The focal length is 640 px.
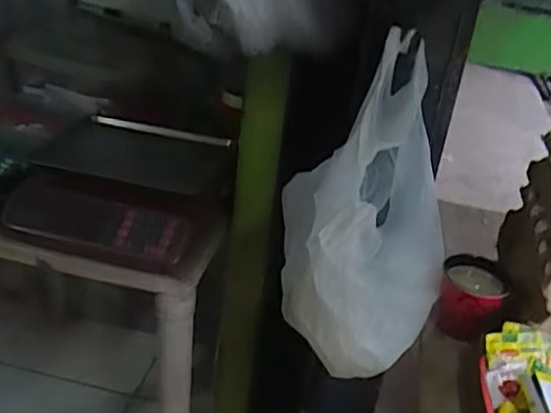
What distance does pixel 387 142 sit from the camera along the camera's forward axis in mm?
792

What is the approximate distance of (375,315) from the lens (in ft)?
2.48

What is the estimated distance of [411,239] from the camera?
82.7cm

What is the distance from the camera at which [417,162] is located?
0.81m

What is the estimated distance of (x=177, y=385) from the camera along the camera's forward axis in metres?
1.12

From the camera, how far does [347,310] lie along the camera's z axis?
72.1cm

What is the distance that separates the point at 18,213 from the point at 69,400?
0.75m

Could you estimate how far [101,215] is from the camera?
103.3 cm

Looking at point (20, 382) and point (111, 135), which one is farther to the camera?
point (20, 382)

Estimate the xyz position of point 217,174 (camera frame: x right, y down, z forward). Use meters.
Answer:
(-0.102, -0.057, 1.135)

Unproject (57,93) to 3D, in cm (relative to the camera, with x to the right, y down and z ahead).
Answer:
(-45.9, -23.8, 135.3)

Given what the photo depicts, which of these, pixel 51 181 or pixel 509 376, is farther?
pixel 51 181

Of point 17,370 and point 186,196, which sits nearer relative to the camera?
point 186,196

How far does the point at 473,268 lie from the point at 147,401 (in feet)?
3.61

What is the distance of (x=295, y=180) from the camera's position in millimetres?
872

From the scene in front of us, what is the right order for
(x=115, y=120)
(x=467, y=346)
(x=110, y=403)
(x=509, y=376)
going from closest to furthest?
(x=509, y=376)
(x=467, y=346)
(x=115, y=120)
(x=110, y=403)

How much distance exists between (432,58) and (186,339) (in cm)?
60.3

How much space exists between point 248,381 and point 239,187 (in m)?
0.50

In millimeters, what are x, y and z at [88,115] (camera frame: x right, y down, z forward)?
(-372, -181, 1279)

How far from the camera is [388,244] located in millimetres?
828

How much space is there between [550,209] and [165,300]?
594mm

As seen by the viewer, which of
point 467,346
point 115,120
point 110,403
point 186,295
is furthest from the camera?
point 110,403

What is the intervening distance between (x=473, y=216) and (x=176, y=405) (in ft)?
2.04
